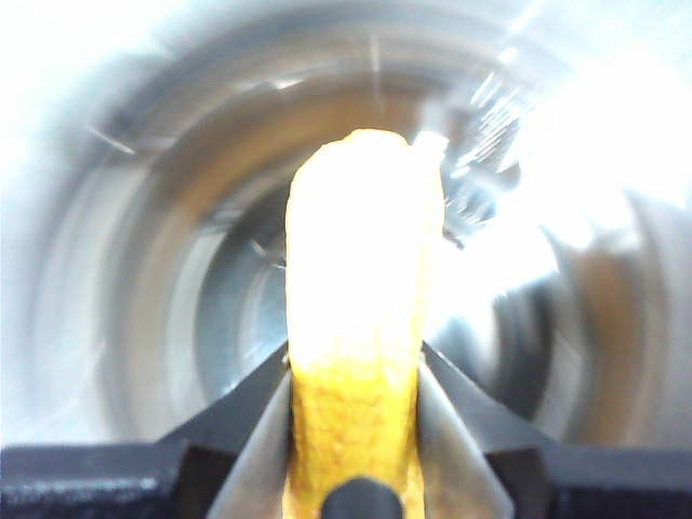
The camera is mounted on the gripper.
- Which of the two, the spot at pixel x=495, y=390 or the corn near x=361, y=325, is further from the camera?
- the spot at pixel x=495, y=390
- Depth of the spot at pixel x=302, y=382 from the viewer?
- 107 mm
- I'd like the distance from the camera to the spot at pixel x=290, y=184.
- 220 mm
